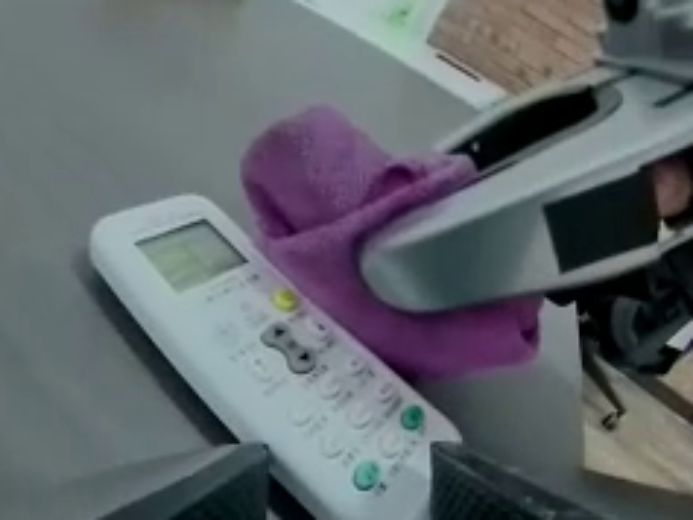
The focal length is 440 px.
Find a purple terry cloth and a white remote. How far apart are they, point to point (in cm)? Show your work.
Purple terry cloth: pixel (323, 188), depth: about 12.2 cm
White remote: pixel (349, 436), depth: about 11.1 cm
Gap in the image plane: about 6.7 cm
Depth gap = 12.2 - 11.1 = 1.1 cm
Straight-line distance = sqrt(gap in the image plane^2 + depth gap^2) = sqrt(6.7^2 + 1.1^2) = 6.8 cm
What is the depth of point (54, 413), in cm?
9.6
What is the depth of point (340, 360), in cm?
12.7
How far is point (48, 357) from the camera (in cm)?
10.7
